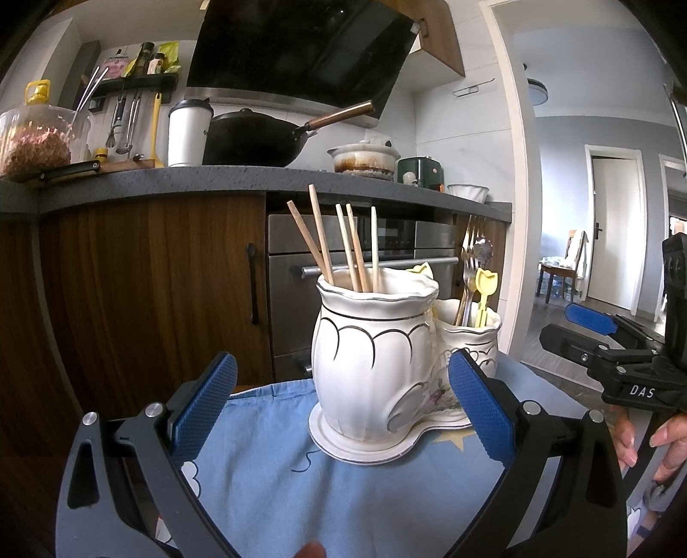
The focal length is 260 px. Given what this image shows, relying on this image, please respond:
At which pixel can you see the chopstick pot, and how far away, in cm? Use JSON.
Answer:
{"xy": [369, 343], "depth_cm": 15.2}

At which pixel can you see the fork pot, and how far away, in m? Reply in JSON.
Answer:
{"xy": [472, 335], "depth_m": 0.182}

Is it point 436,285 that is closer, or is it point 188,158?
point 436,285

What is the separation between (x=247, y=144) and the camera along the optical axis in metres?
0.573

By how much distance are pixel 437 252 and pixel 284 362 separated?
0.521 metres

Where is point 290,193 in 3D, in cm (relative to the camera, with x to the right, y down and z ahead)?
(-9.2, -16.4, 47.0)

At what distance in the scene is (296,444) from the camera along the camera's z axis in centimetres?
19.6

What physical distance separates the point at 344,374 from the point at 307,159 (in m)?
1.082

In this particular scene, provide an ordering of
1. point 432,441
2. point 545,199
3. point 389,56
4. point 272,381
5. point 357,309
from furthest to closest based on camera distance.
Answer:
1. point 545,199
2. point 389,56
3. point 272,381
4. point 432,441
5. point 357,309

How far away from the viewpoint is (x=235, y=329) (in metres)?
0.465

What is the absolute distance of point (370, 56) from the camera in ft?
2.765

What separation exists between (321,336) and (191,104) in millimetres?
456

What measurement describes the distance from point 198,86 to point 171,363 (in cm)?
94.1

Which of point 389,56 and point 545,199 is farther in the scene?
point 545,199

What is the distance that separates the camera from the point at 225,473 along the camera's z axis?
151mm

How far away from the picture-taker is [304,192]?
0.469 meters

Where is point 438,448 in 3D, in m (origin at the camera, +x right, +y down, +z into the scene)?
(0.090, 0.153, 0.195)

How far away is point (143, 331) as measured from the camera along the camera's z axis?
0.367 m

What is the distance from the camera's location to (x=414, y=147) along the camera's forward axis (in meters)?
1.355
